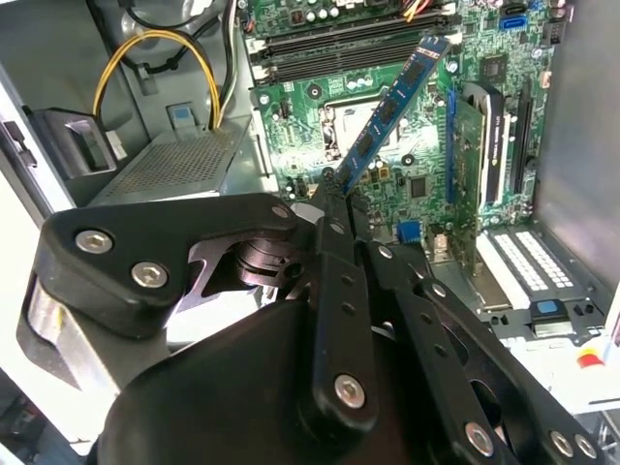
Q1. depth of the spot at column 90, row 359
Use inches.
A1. Looks like 2.7 in.

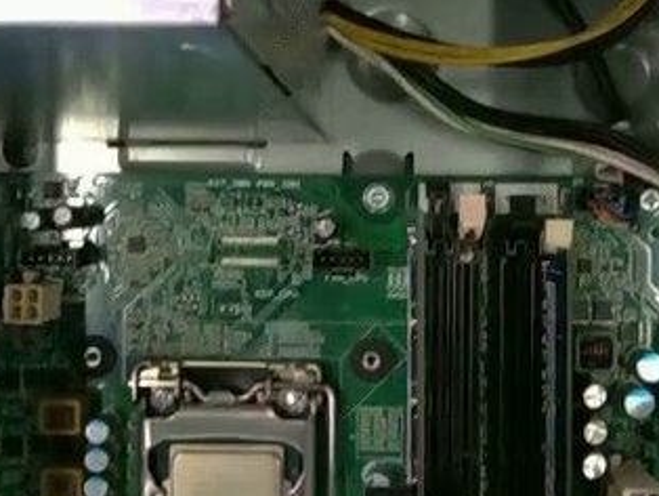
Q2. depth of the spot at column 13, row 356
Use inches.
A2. Looks like 9.1 in.

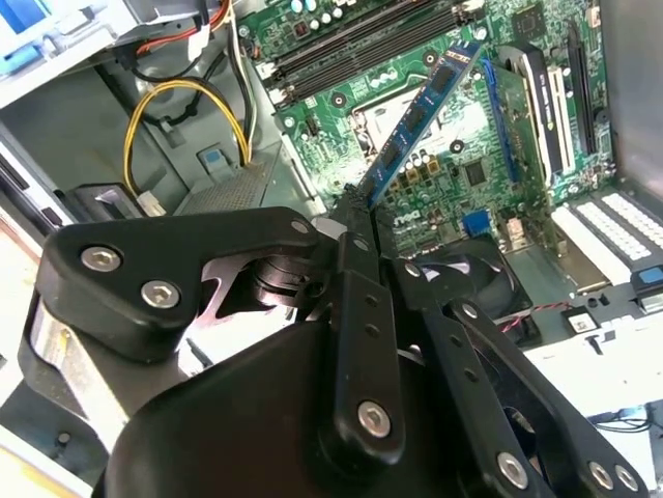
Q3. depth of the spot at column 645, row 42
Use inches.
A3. Looks like 10.3 in.

